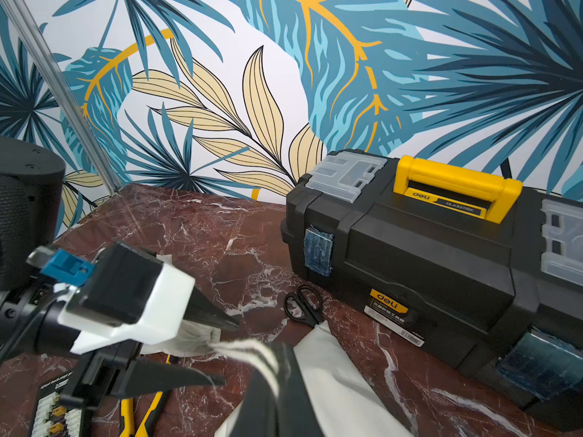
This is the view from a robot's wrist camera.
> Out of the spot at pixel (105, 274) and the spot at pixel (457, 80), which one is the farther away?
the spot at pixel (457, 80)
> Depth-wise, which is further back, the spot at pixel (92, 354) or the spot at pixel (537, 106)?
the spot at pixel (537, 106)
> What is the distance between the camera and the spot at pixel (489, 97)?
approx. 43.7 centimetres
> Work out how far the spot at pixel (139, 421) is from the spot at pixel (92, 354).
approx. 25.6 centimetres
> Depth check: is the spot at pixel (537, 285) in front of the spot at pixel (139, 421) from the camera's point of view? Answer yes or no.
yes
> Estimate how far the spot at pixel (105, 274) lies from the spot at pixel (457, 80) in the physical scene.
approx. 54.7 centimetres
